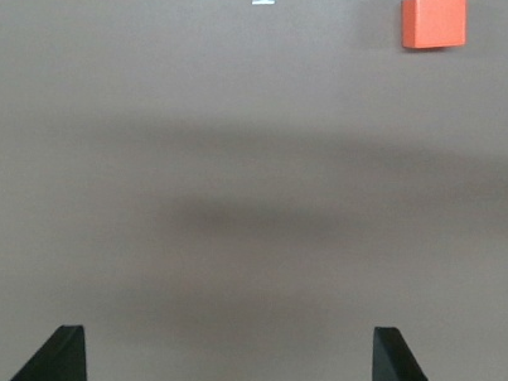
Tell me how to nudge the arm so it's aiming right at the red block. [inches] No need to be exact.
7 right, 6 up

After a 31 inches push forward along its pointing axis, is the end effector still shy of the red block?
No

